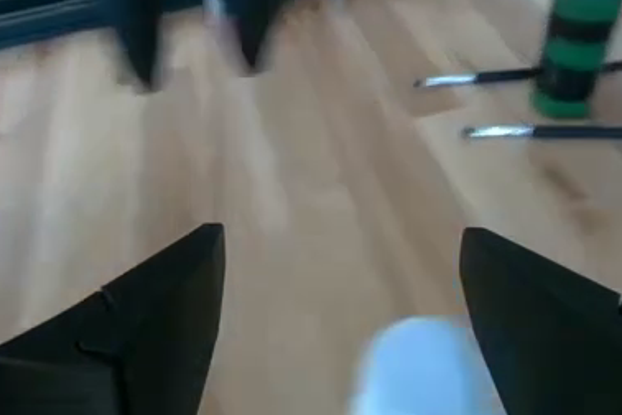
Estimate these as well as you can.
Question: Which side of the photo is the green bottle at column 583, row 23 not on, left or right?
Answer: left

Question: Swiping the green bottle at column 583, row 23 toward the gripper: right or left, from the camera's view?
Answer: left

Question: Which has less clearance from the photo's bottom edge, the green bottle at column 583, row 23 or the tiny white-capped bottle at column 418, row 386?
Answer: the tiny white-capped bottle

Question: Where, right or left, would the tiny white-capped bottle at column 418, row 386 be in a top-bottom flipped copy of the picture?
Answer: right

